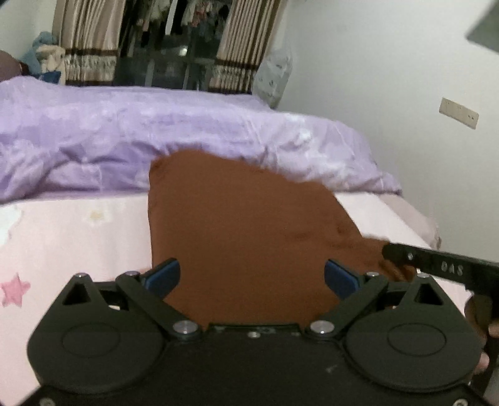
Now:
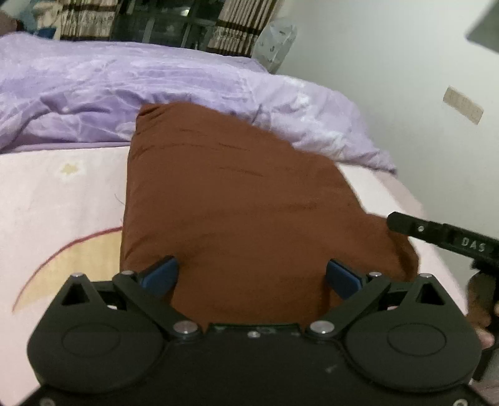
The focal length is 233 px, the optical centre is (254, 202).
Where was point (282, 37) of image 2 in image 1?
[279, 70]
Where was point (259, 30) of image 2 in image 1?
[256, 65]
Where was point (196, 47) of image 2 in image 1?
[197, 87]
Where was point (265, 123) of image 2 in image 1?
[272, 164]
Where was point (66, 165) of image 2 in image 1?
[92, 212]
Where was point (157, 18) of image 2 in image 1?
[157, 59]
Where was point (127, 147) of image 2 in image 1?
[146, 196]
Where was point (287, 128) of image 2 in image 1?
[293, 166]
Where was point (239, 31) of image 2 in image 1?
[237, 68]
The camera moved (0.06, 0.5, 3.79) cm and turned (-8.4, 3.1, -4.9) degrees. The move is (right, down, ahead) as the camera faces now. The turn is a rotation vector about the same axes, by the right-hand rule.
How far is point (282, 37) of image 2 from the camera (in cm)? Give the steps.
Match in image 1: (279, 70)
Lens distortion: too large to triangulate
Depth ≈ 192.3 cm
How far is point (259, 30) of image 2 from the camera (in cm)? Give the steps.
Match in image 1: (256, 65)
Lens distortion: too large to triangulate
Depth ≈ 199.6 cm
